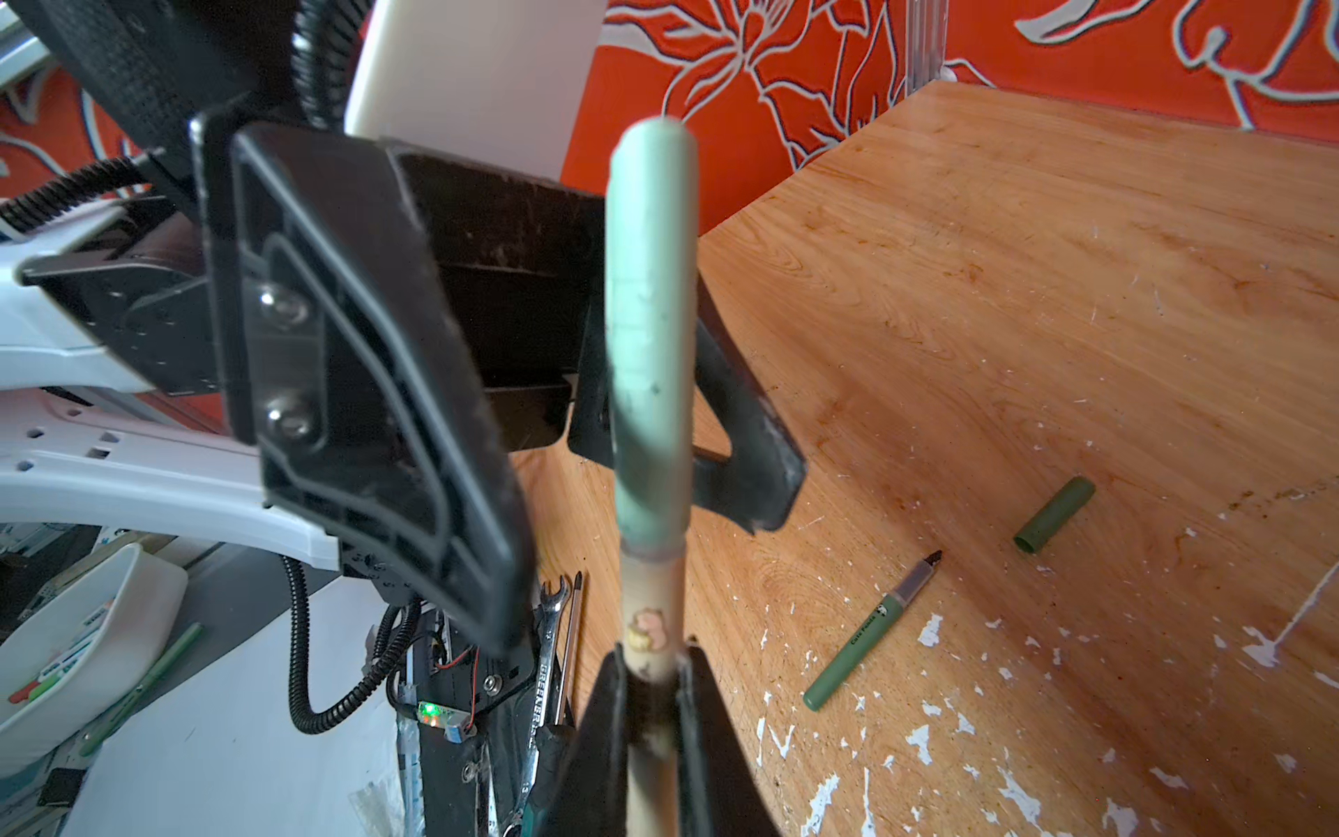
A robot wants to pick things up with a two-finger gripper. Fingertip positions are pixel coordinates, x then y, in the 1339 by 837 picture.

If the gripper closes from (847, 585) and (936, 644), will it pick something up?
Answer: Yes

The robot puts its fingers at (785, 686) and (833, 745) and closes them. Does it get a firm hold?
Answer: No

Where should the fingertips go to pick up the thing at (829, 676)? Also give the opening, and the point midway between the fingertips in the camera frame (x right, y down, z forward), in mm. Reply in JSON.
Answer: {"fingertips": [[854, 606], [902, 651]], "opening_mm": 34, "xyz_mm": [138, 130, 290]}

